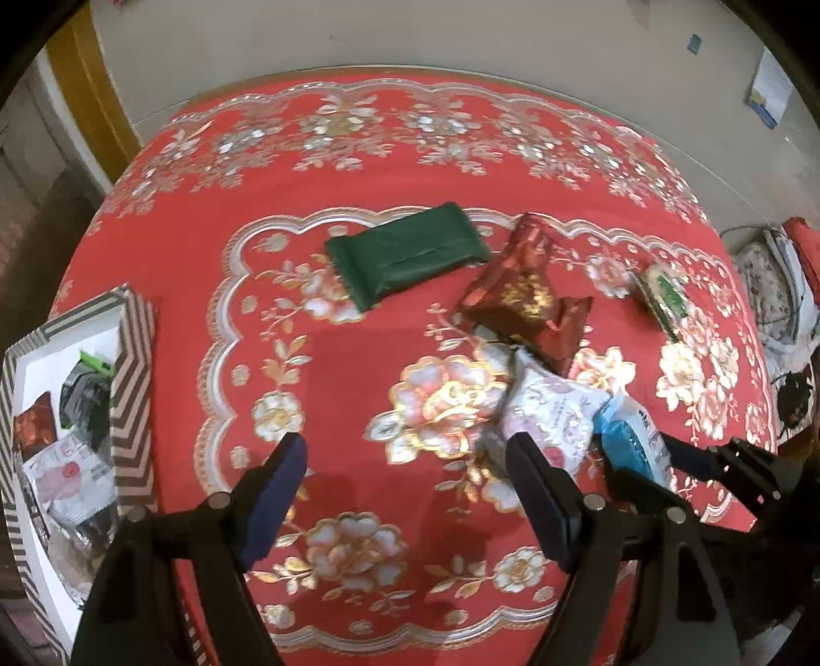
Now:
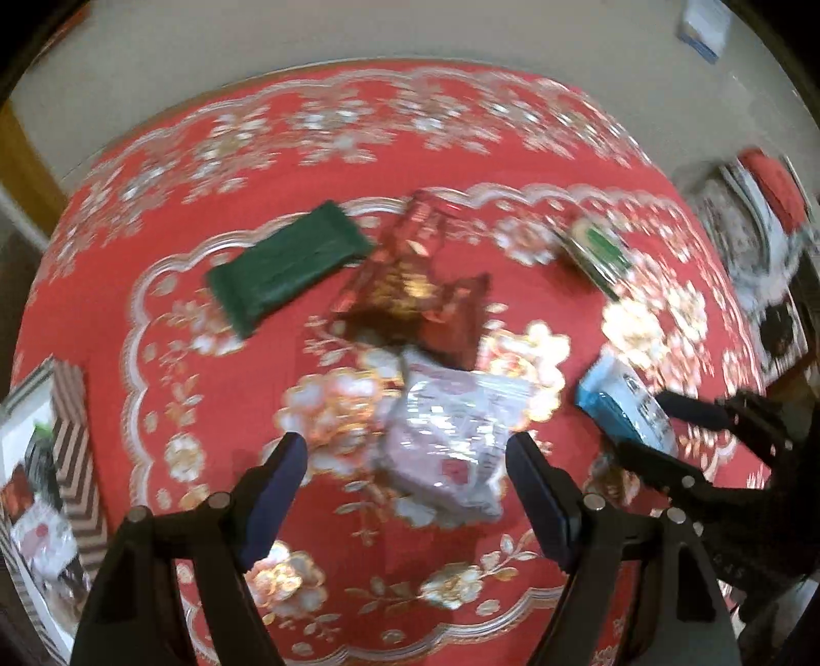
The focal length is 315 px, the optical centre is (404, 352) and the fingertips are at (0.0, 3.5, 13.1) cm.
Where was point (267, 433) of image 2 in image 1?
[378, 405]
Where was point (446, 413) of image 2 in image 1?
[550, 408]
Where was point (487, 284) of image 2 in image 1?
[589, 306]
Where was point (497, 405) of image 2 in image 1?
[586, 408]
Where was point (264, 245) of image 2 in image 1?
[388, 228]
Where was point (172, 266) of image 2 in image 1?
[281, 226]
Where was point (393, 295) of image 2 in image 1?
[523, 300]
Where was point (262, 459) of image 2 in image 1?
[369, 429]
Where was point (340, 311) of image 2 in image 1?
[470, 304]
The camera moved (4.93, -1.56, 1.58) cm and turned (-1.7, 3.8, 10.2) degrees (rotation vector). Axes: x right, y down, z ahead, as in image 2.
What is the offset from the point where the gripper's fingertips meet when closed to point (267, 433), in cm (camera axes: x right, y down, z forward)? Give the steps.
Match in image 1: (378, 405)
Lens distortion: too large to triangulate
Depth ≈ 14.3 cm
Right of the camera ≈ -6.9 cm
Down from the camera ≈ 4.1 cm
Offset = (right, down, depth) − fingertips = (-6.9, 4.1, 14.3) − (0.0, 3.5, 13.1) = (-6.9, 0.6, 1.2) cm
Would the fingertips close on that exact spot? no
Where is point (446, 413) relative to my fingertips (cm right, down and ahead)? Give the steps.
Match in image 1: (550, 408)
Lens distortion: too large to triangulate
Depth ≈ 13.6 cm
Right of the camera = (x − centre x) × depth / focal length = (446 − 404) × 13.6 / 315 = 1.8 cm
Down from the camera = (y − centre y) × depth / focal length = (413 − 352) × 13.6 / 315 = 2.6 cm
Offset = (right, down, depth) − fingertips = (1.8, 2.6, 13.6) − (0.0, 3.5, 13.1) = (1.8, -0.9, 0.5) cm
Would the fingertips close on that exact spot? maybe
